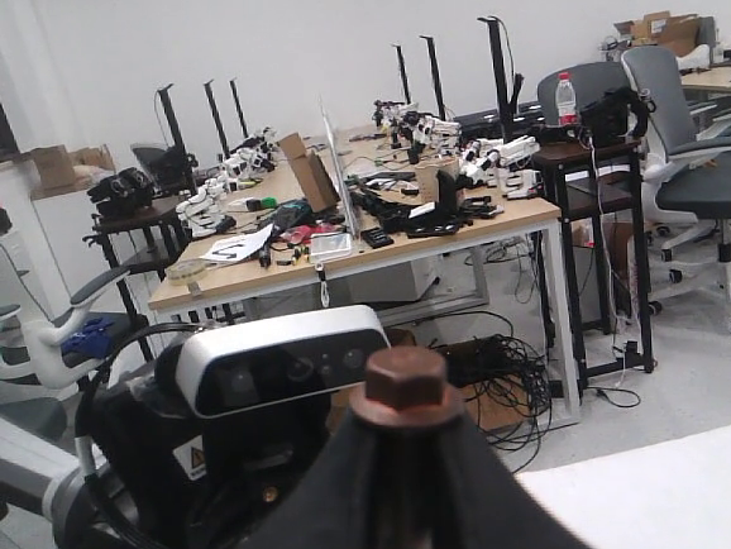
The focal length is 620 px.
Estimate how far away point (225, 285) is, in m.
1.72
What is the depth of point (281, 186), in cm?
283.7
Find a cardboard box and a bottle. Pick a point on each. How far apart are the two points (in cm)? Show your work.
Cardboard box: pixel (55, 165), depth ≈ 364.8 cm
Bottle: pixel (565, 95), depth ≈ 217.6 cm
Difference in the image plane ≈ 260.5 cm
Depth difference = 364.8 - 217.6 = 147.2 cm
Distance = √(difference in the image plane² + depth difference²) = √(260.5² + 147.2²) = 299.2 cm
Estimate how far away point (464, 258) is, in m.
3.61
